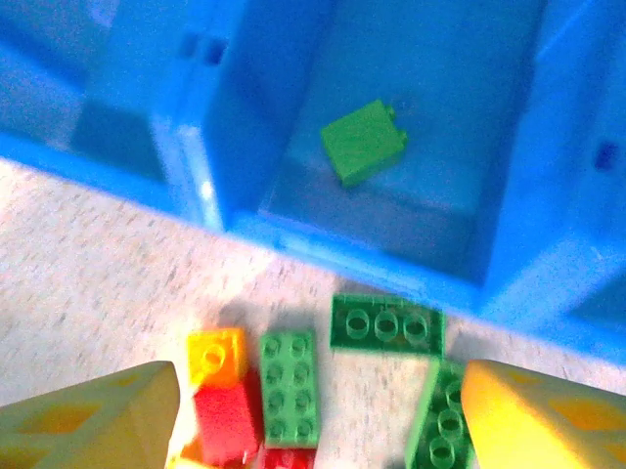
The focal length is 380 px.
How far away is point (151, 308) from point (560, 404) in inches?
9.62

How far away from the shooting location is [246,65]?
0.164m

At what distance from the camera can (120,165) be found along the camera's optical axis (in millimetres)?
263

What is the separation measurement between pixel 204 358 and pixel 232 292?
44 millimetres

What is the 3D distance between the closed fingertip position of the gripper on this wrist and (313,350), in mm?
140

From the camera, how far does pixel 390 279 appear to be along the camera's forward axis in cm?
18.7

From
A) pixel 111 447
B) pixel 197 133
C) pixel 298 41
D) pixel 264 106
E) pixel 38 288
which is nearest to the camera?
pixel 111 447

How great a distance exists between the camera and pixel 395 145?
0.212 meters

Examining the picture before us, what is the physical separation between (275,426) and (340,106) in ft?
0.657

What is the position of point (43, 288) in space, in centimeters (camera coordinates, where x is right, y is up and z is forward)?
(-19.1, -3.6, 26.8)

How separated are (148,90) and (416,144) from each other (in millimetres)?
187

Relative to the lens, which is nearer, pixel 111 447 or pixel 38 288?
pixel 111 447

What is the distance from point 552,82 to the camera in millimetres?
181

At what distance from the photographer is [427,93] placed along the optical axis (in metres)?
0.242

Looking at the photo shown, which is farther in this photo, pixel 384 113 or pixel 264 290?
pixel 264 290

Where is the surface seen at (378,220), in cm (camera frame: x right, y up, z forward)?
(4.0, 1.1, 24.0)

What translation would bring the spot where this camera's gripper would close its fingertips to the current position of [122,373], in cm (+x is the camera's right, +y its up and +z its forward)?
(-4.3, 0.5, -1.0)

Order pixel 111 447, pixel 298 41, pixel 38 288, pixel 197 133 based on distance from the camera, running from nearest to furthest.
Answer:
pixel 111 447 < pixel 197 133 < pixel 298 41 < pixel 38 288

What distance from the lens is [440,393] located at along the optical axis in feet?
0.696

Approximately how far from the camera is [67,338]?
10.34 inches

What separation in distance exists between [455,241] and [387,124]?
0.082 meters

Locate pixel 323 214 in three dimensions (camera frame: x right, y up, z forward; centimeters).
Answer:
(0.6, 1.5, 24.4)

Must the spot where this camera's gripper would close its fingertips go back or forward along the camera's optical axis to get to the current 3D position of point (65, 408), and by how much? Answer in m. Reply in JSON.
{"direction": "back", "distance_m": 0.023}

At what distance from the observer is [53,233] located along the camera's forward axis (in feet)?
0.887

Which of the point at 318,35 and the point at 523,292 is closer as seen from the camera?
the point at 523,292

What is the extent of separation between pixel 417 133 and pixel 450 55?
0.181 ft

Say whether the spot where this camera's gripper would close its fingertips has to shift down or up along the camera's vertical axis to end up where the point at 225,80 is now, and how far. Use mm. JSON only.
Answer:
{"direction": "up", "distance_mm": 97}
